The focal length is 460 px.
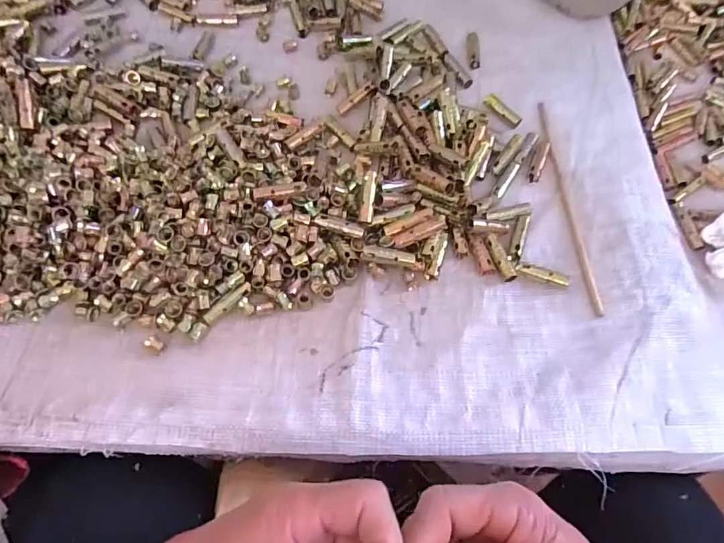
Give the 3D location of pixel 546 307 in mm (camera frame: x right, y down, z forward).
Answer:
(141, 27, 354)

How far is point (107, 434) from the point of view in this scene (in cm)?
29.5

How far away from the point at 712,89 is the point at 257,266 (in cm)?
49.3

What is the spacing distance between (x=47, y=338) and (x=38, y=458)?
97 mm

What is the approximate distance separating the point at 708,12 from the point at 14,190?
69.9cm

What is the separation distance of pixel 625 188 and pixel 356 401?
296 mm

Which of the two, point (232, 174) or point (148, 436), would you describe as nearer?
point (148, 436)

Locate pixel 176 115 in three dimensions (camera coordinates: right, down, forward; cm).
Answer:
(-16.8, -14.1, 42.0)

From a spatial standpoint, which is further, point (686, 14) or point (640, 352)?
point (686, 14)

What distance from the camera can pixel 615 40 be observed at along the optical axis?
498mm

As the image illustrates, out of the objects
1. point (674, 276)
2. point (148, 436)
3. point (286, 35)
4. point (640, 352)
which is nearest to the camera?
point (148, 436)

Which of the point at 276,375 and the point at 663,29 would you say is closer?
the point at 276,375

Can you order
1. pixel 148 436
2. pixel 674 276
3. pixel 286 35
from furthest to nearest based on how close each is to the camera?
pixel 286 35
pixel 674 276
pixel 148 436

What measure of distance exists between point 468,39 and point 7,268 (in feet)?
1.516

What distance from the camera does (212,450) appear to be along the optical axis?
0.961 feet

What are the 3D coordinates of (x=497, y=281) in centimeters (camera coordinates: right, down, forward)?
(10.6, 0.8, 36.4)

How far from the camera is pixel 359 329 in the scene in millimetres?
338

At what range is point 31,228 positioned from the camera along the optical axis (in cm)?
33.8

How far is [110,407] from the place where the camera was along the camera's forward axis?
302 millimetres

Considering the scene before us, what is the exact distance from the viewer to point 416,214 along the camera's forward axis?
1.185 feet

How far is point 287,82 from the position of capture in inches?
17.19

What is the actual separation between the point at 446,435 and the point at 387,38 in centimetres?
38.3

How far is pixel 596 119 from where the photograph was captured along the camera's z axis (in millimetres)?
445
